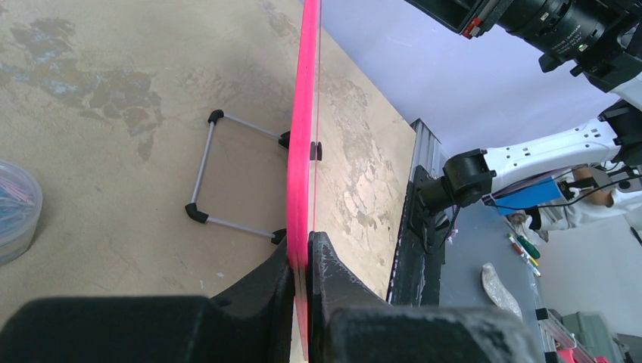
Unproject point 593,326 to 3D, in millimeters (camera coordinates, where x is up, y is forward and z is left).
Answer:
(-437, 993, -827)

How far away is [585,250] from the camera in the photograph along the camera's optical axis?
1193 millimetres

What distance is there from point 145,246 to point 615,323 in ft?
4.83

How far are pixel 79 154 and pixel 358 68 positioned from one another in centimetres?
63.5

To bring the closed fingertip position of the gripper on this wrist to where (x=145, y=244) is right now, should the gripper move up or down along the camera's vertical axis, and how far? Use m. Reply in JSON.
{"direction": "down", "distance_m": 0.030}

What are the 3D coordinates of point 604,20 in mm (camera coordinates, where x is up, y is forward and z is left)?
(165, 322, -279)

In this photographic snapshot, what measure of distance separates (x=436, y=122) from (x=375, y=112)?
0.779 ft

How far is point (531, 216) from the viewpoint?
2.985 ft

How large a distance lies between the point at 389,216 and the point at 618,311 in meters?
1.09

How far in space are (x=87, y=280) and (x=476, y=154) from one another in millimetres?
582

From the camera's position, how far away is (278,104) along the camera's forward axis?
1.695ft

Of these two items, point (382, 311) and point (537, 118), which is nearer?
point (382, 311)

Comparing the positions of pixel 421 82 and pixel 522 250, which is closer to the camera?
pixel 421 82

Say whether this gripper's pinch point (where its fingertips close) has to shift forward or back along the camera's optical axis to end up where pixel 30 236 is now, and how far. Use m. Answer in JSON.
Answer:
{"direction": "forward", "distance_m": 0.071}

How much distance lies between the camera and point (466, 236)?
29.93 inches

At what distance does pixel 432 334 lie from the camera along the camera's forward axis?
0.03 metres

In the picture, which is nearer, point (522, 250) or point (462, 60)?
point (462, 60)

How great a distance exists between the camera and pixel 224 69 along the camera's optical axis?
46.7 cm

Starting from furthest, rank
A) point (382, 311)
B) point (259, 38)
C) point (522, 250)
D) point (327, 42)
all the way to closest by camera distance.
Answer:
point (522, 250), point (327, 42), point (259, 38), point (382, 311)

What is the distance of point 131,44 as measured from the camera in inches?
14.90

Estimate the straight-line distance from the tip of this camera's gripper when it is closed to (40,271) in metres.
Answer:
0.23

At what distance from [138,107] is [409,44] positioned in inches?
25.20

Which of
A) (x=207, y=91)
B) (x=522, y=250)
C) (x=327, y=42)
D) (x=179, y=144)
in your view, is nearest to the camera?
(x=179, y=144)

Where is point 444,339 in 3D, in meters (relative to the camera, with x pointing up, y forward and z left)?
(-0.015, 0.031, -0.011)

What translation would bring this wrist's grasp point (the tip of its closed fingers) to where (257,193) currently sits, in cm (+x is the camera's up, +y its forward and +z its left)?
(1.3, 26.0, 7.8)

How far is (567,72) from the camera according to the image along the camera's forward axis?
0.72 metres

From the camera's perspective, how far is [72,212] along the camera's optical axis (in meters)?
0.27
